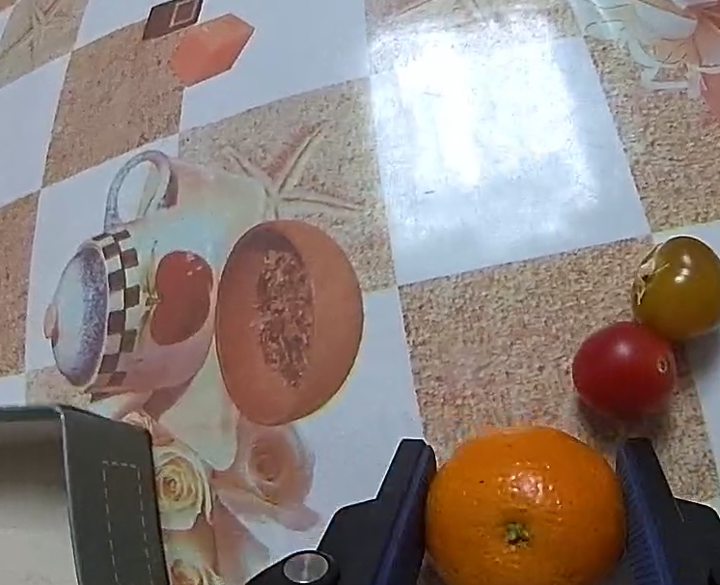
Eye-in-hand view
Range to the large orange seen at (523,526)? Report lengths in m.
0.091 metres

How far is the olive tomato seen at (682,275) from me, looking through this camera? Report lengths in m.
0.108 metres

please estimate depth for the red tomato seen at (624,369)
Report lengths in m.
0.108 metres

how about pixel (514,533), is it farther than 0.037 metres from the camera
Write 1 for yes and 0 for no.
1

Is it pixel (180,329) or pixel (180,27) that's farther from the camera?
pixel (180,27)

What's the z-distance of pixel (163,395) from the camera? Report lengths in m.
0.154 metres

What's the camera's distance to pixel (259,442)? Report lengths in m.
0.142 metres

